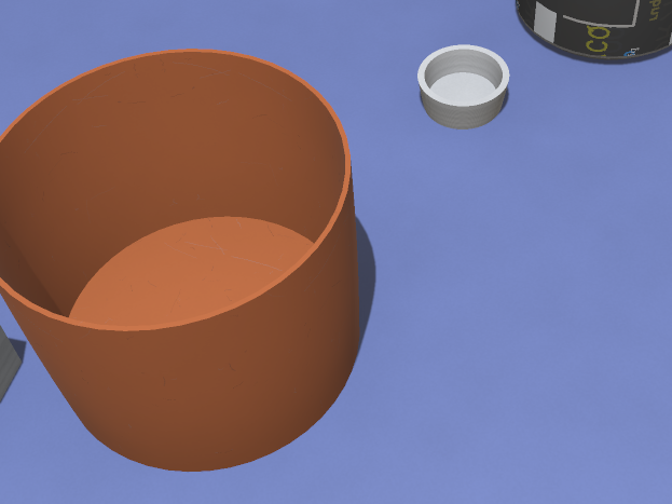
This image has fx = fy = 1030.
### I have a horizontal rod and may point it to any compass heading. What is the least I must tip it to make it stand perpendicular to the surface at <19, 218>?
around 1°

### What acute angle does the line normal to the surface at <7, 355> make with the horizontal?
around 0°

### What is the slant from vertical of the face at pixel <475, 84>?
around 90°

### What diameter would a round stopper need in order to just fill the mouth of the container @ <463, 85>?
around 1 inch

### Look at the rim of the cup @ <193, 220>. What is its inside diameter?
around 3 inches

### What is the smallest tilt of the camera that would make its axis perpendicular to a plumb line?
around 51°

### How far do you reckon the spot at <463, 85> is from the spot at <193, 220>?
around 4 inches

